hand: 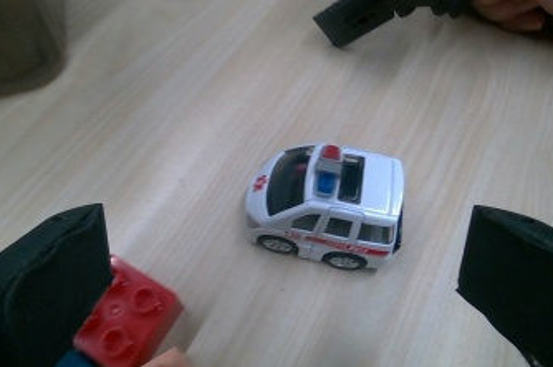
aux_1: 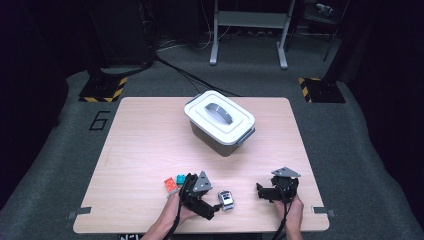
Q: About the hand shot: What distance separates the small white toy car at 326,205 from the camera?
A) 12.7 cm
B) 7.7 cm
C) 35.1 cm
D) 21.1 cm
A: A
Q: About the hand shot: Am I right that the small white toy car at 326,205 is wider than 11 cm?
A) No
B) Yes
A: A
